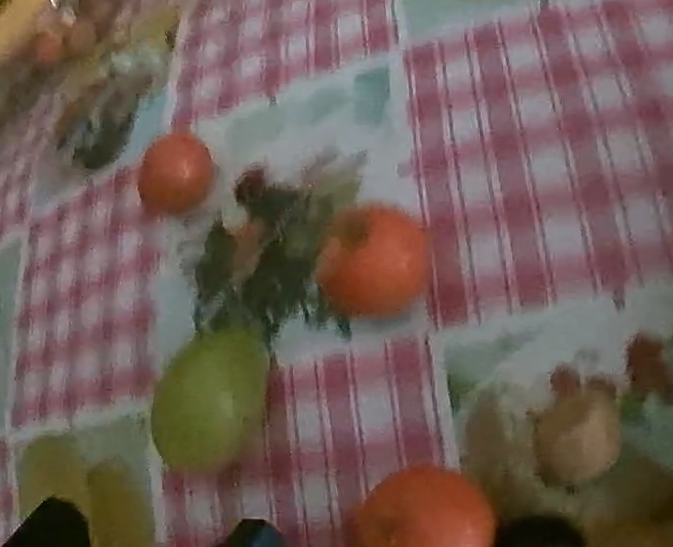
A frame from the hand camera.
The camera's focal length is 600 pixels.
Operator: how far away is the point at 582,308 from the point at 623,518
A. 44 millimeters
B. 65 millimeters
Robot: B
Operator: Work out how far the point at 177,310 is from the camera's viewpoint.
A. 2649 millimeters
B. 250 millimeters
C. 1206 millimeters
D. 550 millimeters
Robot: B
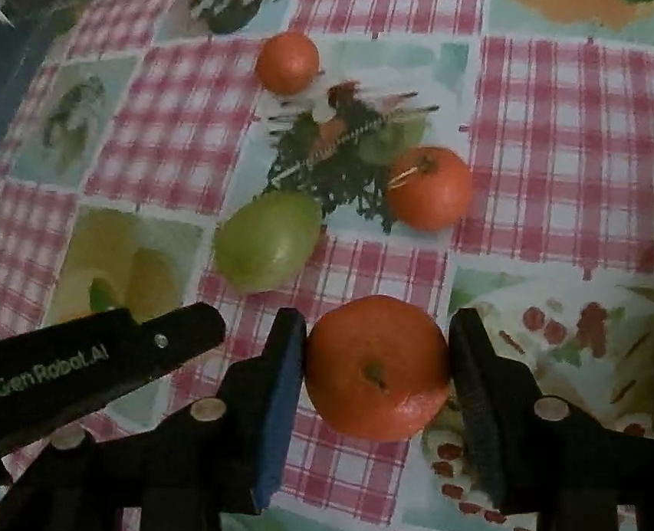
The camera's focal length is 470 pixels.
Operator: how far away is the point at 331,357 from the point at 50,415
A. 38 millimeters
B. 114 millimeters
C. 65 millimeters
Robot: C
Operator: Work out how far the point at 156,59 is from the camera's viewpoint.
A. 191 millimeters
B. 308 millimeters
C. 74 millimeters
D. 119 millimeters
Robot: B
